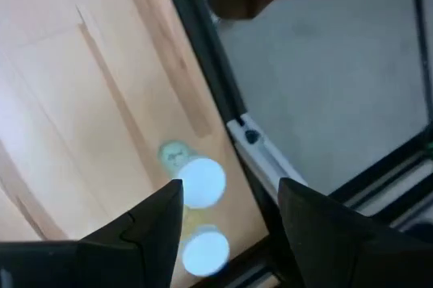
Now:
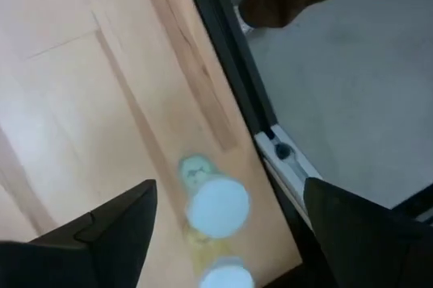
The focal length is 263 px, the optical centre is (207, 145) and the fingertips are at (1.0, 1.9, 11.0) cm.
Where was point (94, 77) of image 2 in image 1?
[78, 69]
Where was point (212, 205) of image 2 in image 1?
[194, 180]
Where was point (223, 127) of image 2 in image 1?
[199, 115]
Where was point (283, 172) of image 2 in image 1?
[253, 155]
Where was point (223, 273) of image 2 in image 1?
[203, 239]
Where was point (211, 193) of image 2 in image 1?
[190, 173]
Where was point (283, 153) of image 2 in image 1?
[252, 138]
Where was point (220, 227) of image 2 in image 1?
[199, 199]
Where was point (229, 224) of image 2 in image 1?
[207, 197]
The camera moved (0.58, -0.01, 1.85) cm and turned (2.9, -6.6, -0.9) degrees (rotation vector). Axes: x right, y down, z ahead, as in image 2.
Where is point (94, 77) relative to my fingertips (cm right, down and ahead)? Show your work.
Match in image 1: (78, 69)
Lens distortion: small
With the camera's turn undone = (78, 69) rotated by (-2.9, 6.6, 0.9) degrees = (116, 85)
Disparity in x = 116 - 94 = 22 px
Pixels from centre = 116 - 207 = -91 px
Depth = (focal length * move right - pixels from centre * move ahead) / disparity = (263 * 0.58 - (-91) * 1.85) / 22 = (152.54 - (-168.35)) / 22 = 320.89 / 22 = 14.6 cm
Right of the camera = (x - centre x) * depth / focal length = (94 - 207) * 14.6 / 263 = -6.3 cm
Down from the camera = (y - centre y) * depth / focal length = (77 - 145) * 14.6 / 263 = -3.8 cm
From the fingertips = (right, down, depth) - fingertips = (-6.3, -3.8, 14.6) - (1.0, 1.9, 11.0) = (-7.3, -5.7, 3.6) cm
Between the fingers? no
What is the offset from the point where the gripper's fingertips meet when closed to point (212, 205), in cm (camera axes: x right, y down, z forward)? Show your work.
Match in image 1: (194, 180)
Lens distortion: small
With the camera's turn undone = (194, 180) rotated by (-2.9, 6.6, 0.9) degrees = (224, 194)
Disparity in x = 224 - 212 = 12 px
Pixels from centre = 224 - 207 = 17 px
Depth = (focal length * move right - pixels from centre * move ahead) / disparity = (263 * 0.58 - 17 * 1.85) / 12 = (152.54 - 31.45) / 12 = 121.09 / 12 = 10.1 cm
Right of the camera = (x - centre x) * depth / focal length = (212 - 207) * 10.1 / 263 = 0.2 cm
Down from the camera = (y - centre y) * depth / focal length = (205 - 145) * 10.1 / 263 = 2.3 cm
From the fingertips = (right, down, depth) - fingertips = (0.2, 2.3, 10.1) - (1.0, 1.9, 11.0) = (-0.8, 0.4, -0.9) cm
Between the fingers? yes
